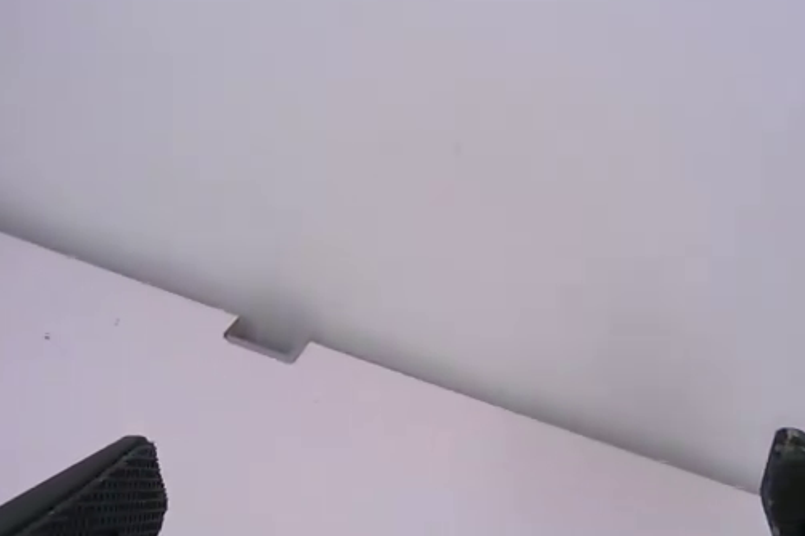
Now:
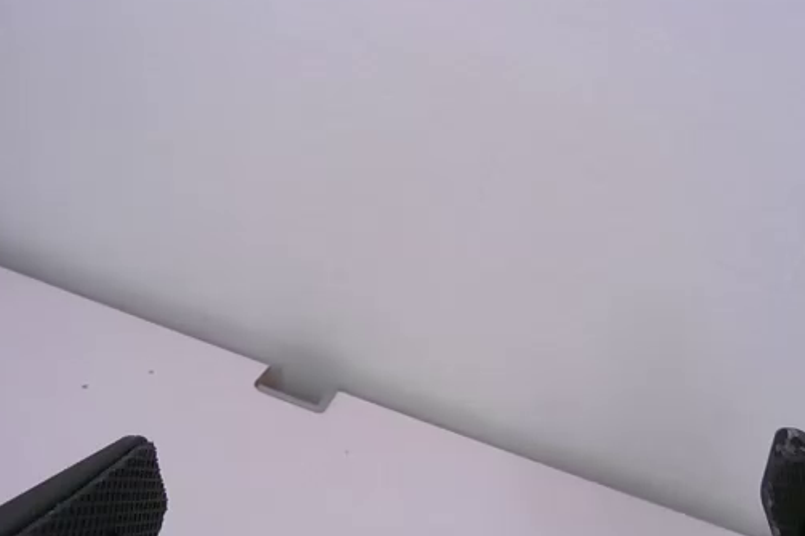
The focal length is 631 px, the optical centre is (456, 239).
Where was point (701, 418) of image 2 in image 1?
[678, 365]
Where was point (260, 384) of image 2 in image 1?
[229, 335]
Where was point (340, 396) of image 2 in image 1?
[312, 346]
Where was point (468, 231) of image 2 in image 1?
[441, 175]
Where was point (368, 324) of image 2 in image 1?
[341, 272]
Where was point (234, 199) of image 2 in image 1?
[198, 143]
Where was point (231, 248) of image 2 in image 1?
[197, 195]
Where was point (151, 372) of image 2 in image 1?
[117, 322]
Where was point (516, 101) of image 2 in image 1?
[490, 36]
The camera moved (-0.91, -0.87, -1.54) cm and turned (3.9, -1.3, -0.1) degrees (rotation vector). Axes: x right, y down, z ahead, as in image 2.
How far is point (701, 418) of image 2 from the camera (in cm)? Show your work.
Match in image 1: (678, 365)
Lens distortion: small
With the camera's turn undone = (678, 365) rotated by (-3.9, 1.3, 0.1) degrees = (698, 412)
Disparity in y = 412 − 418 = -6 px, too small to triangulate
Depth ≈ 47.4 cm
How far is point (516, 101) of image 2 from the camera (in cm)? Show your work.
Match in image 1: (490, 36)
Lens distortion: small
With the camera's turn undone = (490, 36) rotated by (-3.9, 1.3, 0.1) degrees = (504, 82)
Disparity in y = 82 − 101 = -19 px
Pixels from centre = 82 − 239 = -157 px
Depth = (focal length × move down − pixels from centre × move ahead) / disparity = (631 × (-0.87) − (-157) × (-1.54)) / (-19) = (-548.97 − 241.78) / (-19) = -790.75 / (-19) = 41.6 cm
